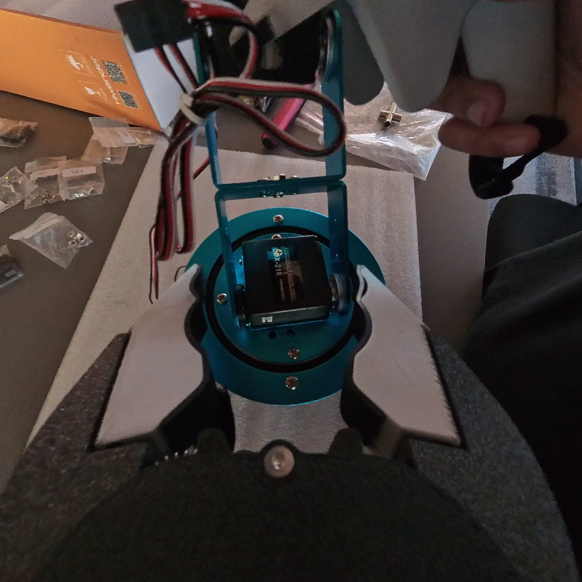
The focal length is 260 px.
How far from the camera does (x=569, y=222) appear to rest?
106.3cm

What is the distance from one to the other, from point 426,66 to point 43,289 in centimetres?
30.0

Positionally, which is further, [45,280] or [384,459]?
[45,280]

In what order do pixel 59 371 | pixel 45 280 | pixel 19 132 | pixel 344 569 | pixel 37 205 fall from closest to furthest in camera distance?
pixel 344 569
pixel 59 371
pixel 45 280
pixel 37 205
pixel 19 132

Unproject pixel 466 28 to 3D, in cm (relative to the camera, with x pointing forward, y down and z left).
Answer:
(10.8, -10.6, -7.1)

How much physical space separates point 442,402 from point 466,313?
0.205 meters

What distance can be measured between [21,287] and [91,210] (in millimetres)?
90

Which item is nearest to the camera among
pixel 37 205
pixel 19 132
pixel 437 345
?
pixel 437 345

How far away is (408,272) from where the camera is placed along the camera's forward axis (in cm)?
24.7

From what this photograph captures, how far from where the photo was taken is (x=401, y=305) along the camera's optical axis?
0.102 m

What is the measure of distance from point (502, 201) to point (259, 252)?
1389 mm

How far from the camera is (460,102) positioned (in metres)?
0.129

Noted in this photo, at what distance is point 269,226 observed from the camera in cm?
16.7

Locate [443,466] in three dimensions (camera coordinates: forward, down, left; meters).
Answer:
(0.056, 0.036, -0.031)

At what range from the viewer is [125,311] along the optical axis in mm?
217

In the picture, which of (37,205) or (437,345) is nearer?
(437,345)

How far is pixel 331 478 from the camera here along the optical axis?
0.050 metres

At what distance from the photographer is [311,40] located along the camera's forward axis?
10.0 cm

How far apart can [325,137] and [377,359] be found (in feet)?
0.333

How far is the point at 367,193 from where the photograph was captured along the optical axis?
277 mm

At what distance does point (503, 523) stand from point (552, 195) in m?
2.408

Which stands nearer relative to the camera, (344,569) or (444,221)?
(344,569)

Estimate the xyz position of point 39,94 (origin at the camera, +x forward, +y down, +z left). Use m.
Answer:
(0.289, -0.222, 0.284)
